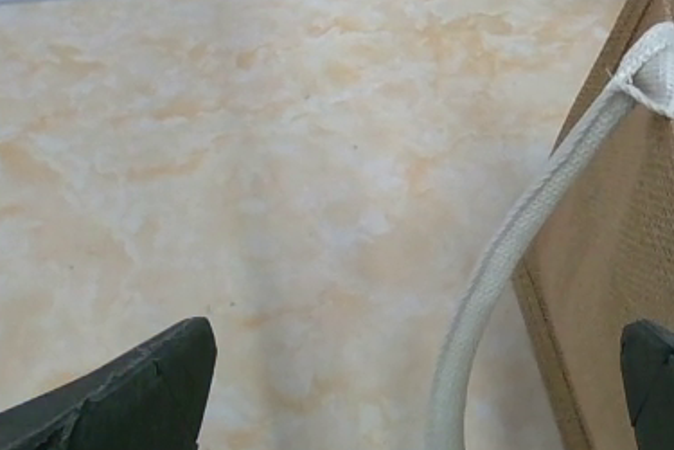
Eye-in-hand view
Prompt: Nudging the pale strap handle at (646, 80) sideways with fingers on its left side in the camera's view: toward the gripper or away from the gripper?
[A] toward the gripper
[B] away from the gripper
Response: [B] away from the gripper

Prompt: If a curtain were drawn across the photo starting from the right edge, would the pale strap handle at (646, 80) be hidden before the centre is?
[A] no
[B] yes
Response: [B] yes

